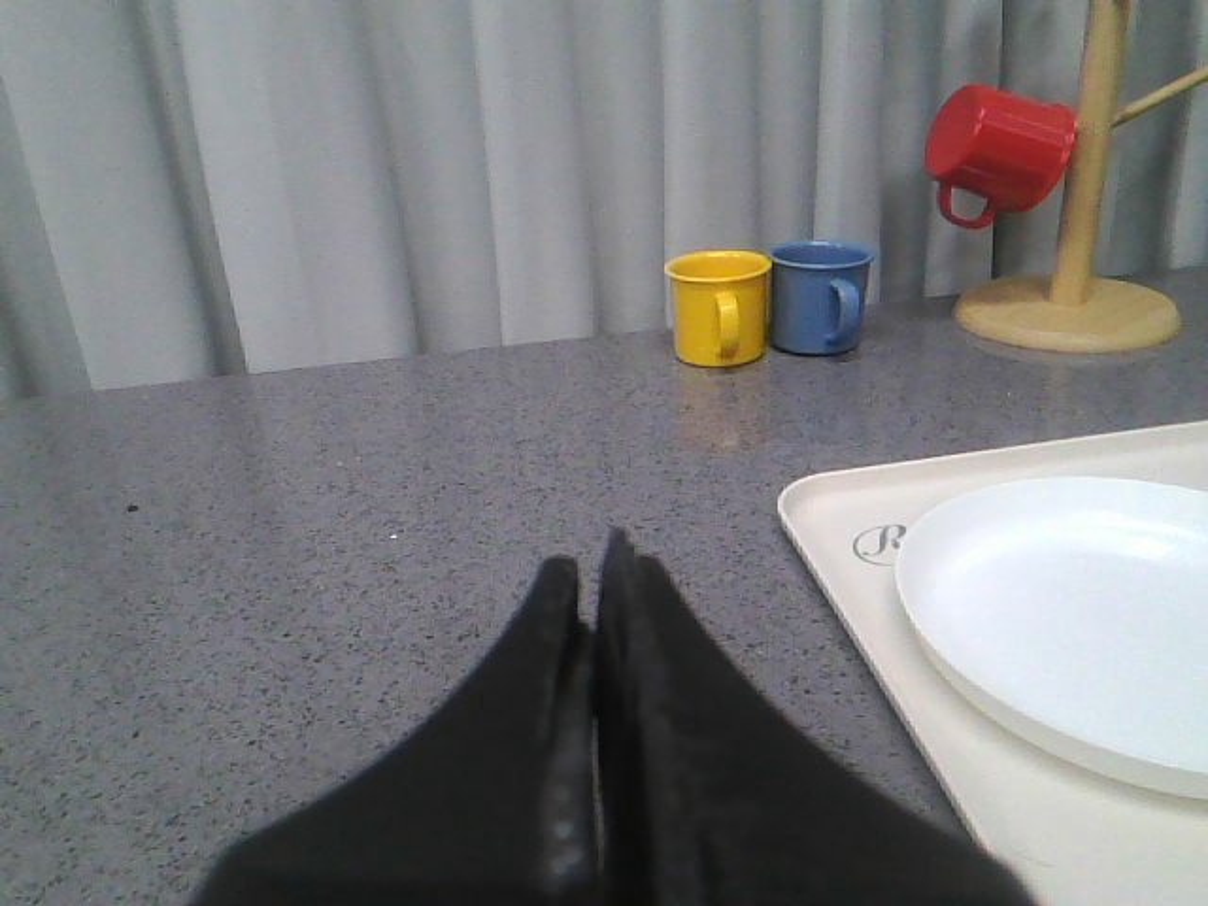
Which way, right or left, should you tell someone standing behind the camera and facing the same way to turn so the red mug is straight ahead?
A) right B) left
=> A) right
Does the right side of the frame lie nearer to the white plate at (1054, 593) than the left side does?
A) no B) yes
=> B) yes
